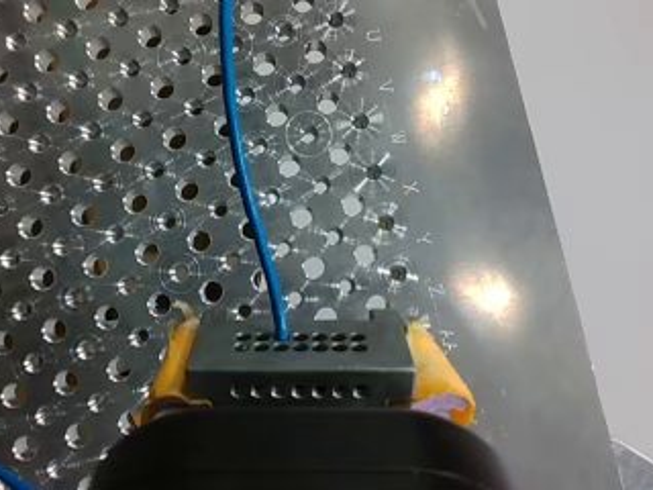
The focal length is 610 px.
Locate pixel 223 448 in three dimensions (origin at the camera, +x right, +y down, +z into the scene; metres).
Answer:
(-0.011, 0.022, 0.066)

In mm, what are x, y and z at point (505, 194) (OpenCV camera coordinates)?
(67, -19, 238)

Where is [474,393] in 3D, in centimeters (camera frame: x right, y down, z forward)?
(5.5, 5.5, 23.1)

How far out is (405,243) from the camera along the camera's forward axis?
0.769ft

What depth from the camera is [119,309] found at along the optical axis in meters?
0.226

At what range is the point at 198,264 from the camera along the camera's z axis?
9.02 inches

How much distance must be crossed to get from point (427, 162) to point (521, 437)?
0.108m

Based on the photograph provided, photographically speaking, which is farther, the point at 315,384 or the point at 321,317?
the point at 321,317

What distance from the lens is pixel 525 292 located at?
0.236m

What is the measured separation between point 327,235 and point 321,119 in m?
0.045

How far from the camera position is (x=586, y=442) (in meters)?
0.233

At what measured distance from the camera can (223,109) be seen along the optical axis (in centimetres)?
23.4

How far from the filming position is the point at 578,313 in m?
0.237

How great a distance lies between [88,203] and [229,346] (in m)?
0.155

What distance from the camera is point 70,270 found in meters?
0.226

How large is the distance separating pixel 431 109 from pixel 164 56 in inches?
4.09

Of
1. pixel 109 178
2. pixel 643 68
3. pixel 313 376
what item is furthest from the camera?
pixel 643 68

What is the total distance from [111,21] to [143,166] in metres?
0.057

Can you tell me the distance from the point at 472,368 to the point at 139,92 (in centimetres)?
16.3

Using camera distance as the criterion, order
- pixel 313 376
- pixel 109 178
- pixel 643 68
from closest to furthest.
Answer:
pixel 313 376 → pixel 109 178 → pixel 643 68

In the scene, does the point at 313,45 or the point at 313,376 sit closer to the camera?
the point at 313,376

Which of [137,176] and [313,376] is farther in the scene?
[137,176]

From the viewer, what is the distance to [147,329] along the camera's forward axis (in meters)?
0.226
